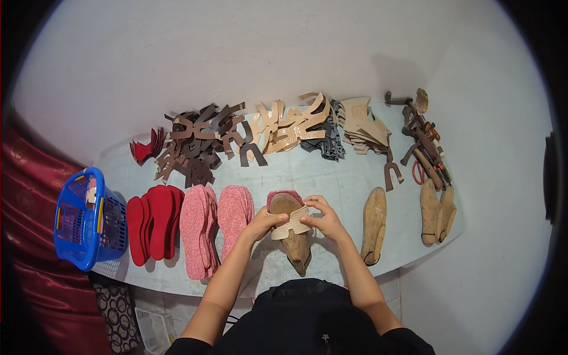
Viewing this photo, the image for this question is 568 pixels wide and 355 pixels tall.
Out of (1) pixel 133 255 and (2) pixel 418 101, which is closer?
(1) pixel 133 255

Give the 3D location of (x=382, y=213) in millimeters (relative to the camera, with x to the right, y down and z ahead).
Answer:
(311, 106, 478)

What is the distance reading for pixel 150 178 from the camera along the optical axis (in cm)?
65.0

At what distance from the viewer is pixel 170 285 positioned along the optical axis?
0.47 metres

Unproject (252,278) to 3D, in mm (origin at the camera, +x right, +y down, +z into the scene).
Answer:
(-78, 300, 482)

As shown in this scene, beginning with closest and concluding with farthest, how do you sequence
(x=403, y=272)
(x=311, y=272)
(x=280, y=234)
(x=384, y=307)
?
(x=384, y=307), (x=280, y=234), (x=311, y=272), (x=403, y=272)

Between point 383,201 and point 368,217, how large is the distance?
7.9 cm

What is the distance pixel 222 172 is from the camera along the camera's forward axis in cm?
63.3

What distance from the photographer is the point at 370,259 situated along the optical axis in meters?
0.44

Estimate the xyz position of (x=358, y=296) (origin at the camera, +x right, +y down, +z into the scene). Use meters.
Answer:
(0.175, 0.259, 0.311)

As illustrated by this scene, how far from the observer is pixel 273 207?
1.263 feet

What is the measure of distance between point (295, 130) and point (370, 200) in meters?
0.35

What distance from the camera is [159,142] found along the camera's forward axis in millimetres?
666

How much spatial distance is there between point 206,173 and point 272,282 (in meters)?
0.43

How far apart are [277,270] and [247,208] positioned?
21.1 centimetres

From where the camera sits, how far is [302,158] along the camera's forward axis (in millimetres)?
628

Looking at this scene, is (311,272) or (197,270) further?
(311,272)

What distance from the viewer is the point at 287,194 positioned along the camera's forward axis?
1.241 feet

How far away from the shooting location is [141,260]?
43.2cm

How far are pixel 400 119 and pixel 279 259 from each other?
789mm

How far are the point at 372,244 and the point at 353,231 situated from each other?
0.08 m

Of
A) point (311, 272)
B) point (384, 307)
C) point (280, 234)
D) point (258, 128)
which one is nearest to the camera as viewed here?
point (384, 307)

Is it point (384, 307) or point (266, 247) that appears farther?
point (266, 247)
